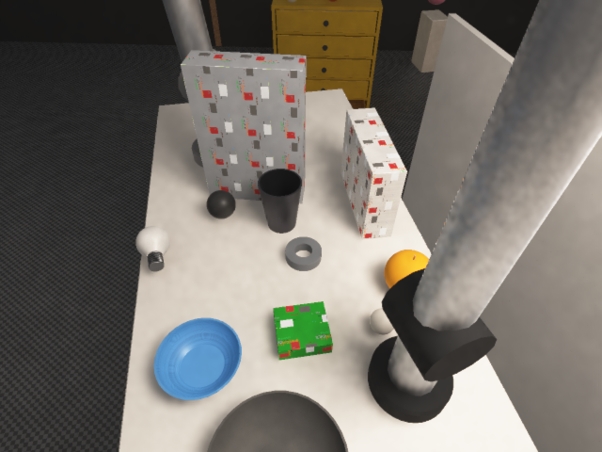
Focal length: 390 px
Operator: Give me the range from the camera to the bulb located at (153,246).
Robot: 67.8 cm
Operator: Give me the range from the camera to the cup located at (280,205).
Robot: 69.5 cm
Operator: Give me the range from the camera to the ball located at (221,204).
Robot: 74.8 cm
